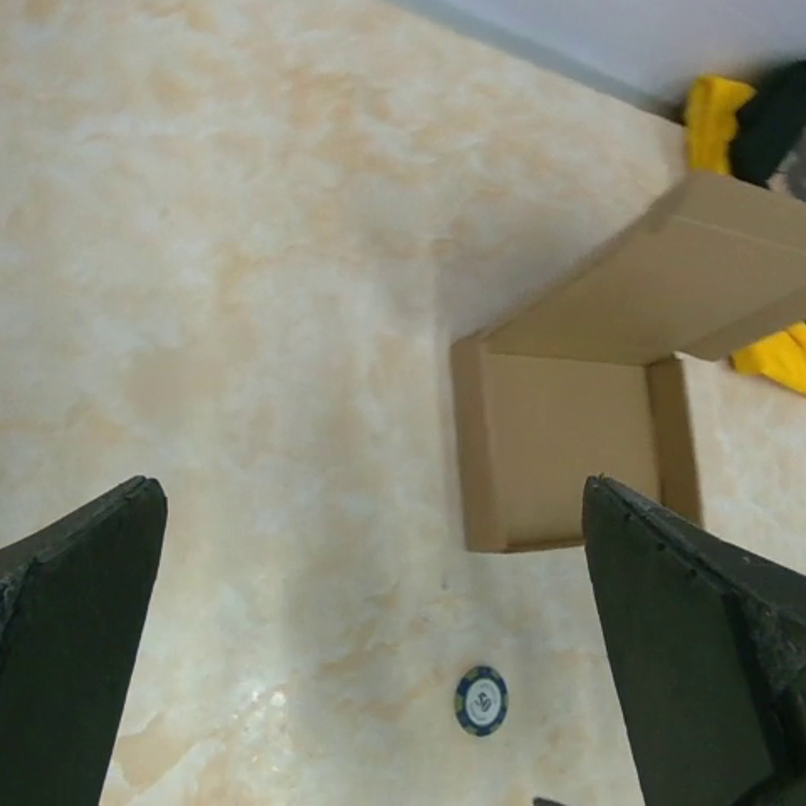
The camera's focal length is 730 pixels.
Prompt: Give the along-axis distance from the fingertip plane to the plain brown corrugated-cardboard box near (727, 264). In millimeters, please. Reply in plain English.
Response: Only counting the approach direction, the plain brown corrugated-cardboard box near (727, 264) is forward of the fingertip plane by 240 millimeters.

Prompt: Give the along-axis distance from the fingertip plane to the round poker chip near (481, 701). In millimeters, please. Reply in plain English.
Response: Only counting the approach direction, the round poker chip near (481, 701) is forward of the fingertip plane by 63 millimeters.

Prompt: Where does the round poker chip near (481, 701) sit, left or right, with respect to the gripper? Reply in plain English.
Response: With respect to the fingers, the round poker chip near (481, 701) is located on the right.

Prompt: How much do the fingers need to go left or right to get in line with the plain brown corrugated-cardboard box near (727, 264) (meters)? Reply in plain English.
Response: Laterally, the plain brown corrugated-cardboard box near (727, 264) lies away from the gripper tips by 0.200 meters right.

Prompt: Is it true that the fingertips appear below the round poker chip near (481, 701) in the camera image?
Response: No.

